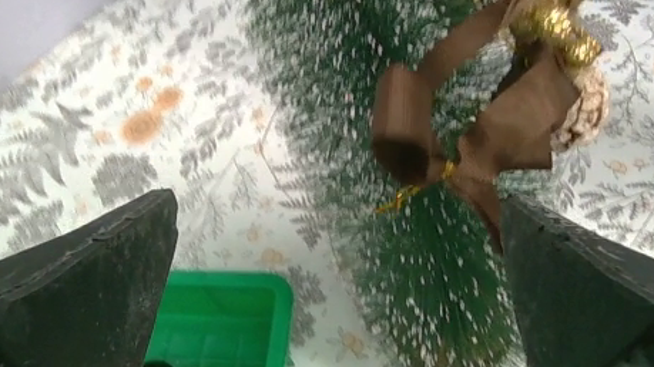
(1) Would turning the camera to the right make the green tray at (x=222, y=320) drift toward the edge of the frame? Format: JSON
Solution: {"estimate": "yes"}
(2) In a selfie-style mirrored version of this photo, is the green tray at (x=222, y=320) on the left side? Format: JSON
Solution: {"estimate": "no"}
